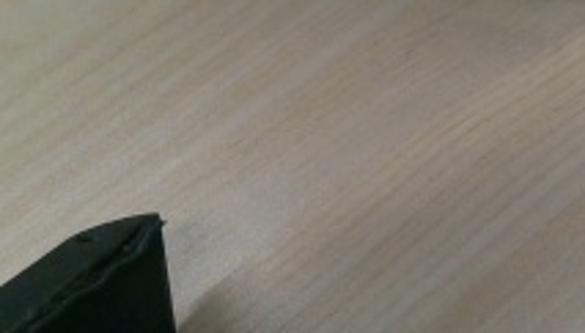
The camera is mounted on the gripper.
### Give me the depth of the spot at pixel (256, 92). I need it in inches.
roughly 4.9 in

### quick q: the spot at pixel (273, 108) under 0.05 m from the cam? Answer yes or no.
no

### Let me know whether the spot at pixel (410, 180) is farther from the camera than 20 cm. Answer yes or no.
no

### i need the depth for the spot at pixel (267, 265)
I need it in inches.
roughly 4.2 in

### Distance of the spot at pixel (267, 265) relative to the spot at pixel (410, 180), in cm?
roughly 3.0 cm

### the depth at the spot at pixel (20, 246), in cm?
roughly 11.6 cm

